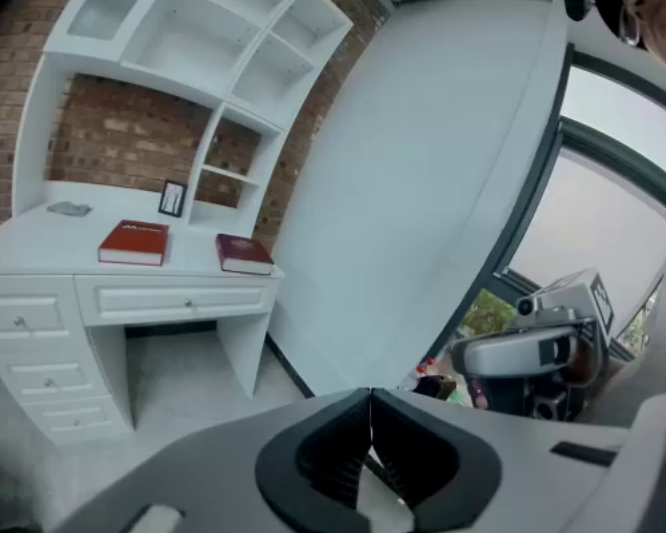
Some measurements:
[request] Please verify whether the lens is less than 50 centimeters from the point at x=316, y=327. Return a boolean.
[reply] false
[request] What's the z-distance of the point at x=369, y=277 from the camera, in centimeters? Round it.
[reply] 86 centimeters
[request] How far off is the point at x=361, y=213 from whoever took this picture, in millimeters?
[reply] 915 millimeters
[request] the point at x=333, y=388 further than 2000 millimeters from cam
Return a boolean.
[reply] false
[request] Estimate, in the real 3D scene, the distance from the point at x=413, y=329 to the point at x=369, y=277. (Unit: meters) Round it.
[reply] 0.29 meters
